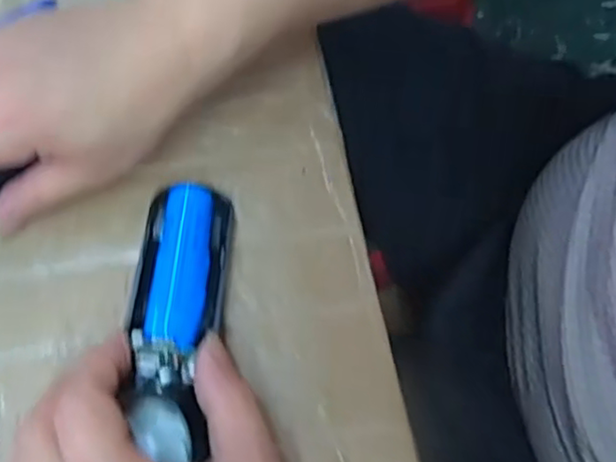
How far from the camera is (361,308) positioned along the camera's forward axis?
32.6 centimetres

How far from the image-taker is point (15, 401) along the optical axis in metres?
0.282

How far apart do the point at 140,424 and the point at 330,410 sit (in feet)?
0.296

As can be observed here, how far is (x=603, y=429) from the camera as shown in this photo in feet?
1.066

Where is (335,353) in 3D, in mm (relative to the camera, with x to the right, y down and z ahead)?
(9, 55, 314)

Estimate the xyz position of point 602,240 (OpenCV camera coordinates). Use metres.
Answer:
(0.130, 0.001, 0.328)

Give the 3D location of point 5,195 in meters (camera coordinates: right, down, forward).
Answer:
(-0.144, -0.016, 0.280)

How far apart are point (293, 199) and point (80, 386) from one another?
14.7 centimetres

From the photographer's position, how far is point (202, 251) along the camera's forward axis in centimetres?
28.8

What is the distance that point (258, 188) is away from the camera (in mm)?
329

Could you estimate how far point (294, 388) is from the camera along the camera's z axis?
0.990ft

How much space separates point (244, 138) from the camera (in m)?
0.334

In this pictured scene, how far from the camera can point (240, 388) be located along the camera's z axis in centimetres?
25.3

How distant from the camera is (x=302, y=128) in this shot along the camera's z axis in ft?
1.124
